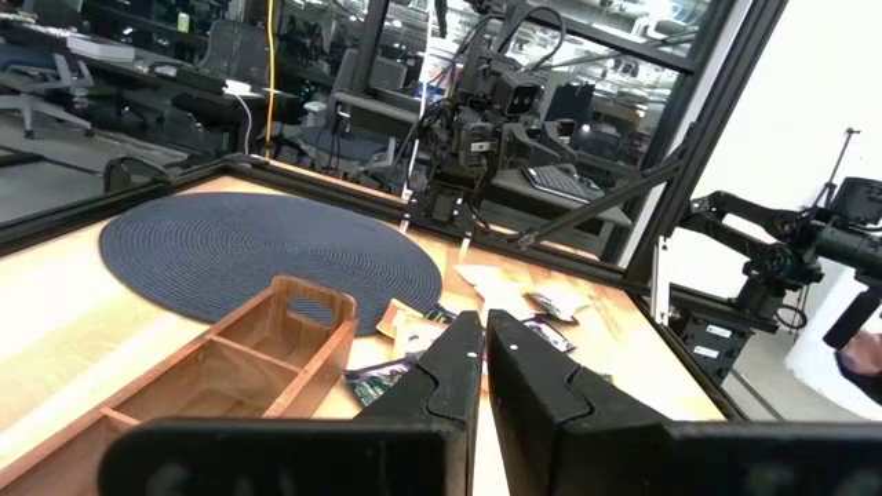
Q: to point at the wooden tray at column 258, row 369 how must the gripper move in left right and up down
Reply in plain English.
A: Go 131 millimeters left and 113 millimeters down.
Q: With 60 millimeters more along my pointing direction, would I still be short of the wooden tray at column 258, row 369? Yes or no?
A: Yes.
